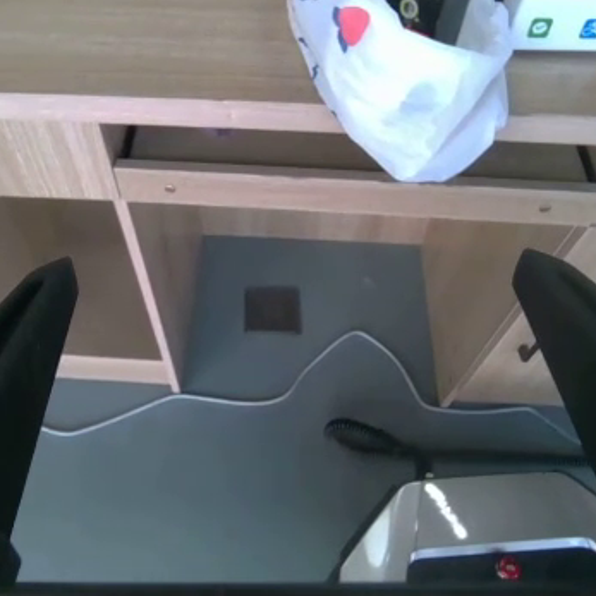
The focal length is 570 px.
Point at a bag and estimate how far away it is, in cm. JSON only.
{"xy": [414, 90], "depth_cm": 35.3}
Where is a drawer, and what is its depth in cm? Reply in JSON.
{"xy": [18, 158], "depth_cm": 53.1}
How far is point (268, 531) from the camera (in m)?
0.890
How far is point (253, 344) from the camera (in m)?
1.060
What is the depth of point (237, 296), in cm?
111.5
